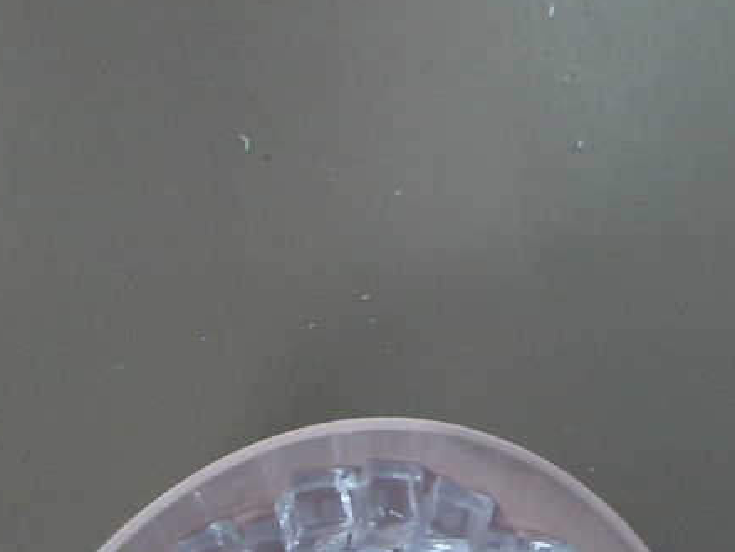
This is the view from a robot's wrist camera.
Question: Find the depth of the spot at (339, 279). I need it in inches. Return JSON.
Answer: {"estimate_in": 13.0}

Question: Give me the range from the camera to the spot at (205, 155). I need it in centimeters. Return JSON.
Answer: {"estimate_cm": 33.7}

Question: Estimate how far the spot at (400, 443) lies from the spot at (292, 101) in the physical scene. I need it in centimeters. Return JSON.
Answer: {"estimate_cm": 17.6}

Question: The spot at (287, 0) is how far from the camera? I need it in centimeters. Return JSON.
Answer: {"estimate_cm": 36.0}

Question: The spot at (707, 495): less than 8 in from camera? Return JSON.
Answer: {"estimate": false}

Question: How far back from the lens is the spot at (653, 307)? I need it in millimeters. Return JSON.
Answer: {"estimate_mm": 346}

